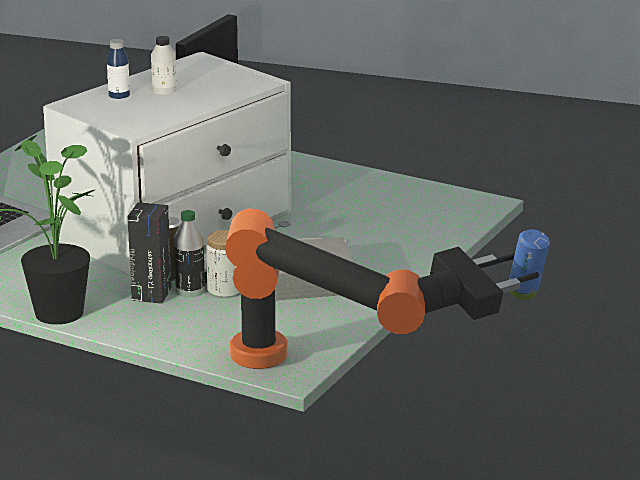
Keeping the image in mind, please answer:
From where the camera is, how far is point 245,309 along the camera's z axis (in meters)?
3.891

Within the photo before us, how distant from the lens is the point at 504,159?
6980 mm

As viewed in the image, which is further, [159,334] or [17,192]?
[17,192]

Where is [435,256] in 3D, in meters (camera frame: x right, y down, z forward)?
(0.224, 0.032, 3.775)

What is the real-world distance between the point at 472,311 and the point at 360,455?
5.089ft

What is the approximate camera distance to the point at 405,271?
3706mm

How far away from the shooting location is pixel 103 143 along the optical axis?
13.819 feet

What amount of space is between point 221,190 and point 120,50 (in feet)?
1.259

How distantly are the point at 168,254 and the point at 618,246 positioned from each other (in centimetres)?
250.8

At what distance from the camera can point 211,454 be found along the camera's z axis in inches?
204.27

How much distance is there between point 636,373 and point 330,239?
1.593 m

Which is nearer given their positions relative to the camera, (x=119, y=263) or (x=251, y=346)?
(x=251, y=346)

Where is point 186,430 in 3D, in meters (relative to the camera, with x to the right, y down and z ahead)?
(-0.363, 0.518, 5.300)

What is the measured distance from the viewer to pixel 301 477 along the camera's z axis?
5085mm

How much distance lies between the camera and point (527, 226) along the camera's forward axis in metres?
6.471

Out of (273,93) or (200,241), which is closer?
(200,241)

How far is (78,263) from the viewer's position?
13.301ft

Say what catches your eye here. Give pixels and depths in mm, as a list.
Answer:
- bottle [118,70]: 4336 mm
